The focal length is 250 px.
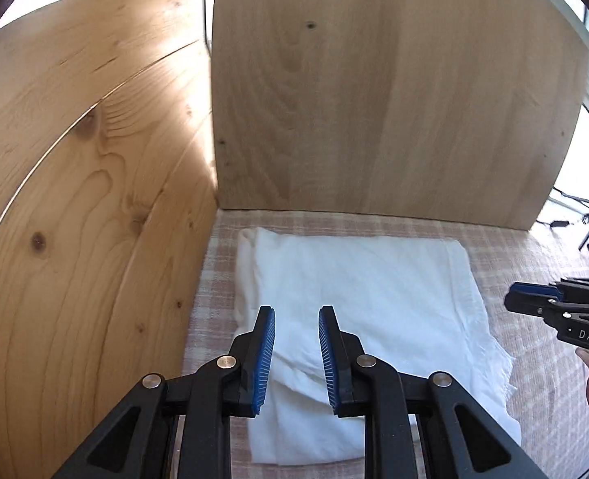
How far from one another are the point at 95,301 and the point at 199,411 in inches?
3.32

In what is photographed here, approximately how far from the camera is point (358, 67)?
15.7 centimetres

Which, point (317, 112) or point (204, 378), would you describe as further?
point (317, 112)

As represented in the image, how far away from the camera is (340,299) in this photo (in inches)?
7.50

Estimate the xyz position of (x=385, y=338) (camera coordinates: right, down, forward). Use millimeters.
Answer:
(71, 77, 176)

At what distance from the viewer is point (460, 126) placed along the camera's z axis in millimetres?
180

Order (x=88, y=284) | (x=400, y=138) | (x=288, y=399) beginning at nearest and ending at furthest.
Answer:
(x=88, y=284) → (x=288, y=399) → (x=400, y=138)

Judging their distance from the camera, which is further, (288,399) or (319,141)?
(319,141)

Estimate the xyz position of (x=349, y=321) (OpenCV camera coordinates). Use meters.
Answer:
(0.042, 0.063, 0.181)

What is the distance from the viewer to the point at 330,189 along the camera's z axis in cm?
23.7

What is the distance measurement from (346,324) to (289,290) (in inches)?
2.01

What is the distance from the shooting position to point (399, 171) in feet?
0.72

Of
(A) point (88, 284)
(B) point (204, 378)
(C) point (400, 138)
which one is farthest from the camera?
(C) point (400, 138)

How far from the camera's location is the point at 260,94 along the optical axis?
0.18 meters

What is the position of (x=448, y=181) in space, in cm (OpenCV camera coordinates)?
(16.2, -6.2, 22.3)

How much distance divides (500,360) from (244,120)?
32.7cm

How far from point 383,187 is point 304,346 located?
166mm

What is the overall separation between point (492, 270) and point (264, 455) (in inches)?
11.35

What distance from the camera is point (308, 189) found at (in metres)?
0.24

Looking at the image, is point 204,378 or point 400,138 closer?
point 204,378

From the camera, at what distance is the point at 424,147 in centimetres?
20.1

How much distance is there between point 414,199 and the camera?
242 mm

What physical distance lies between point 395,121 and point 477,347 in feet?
0.72
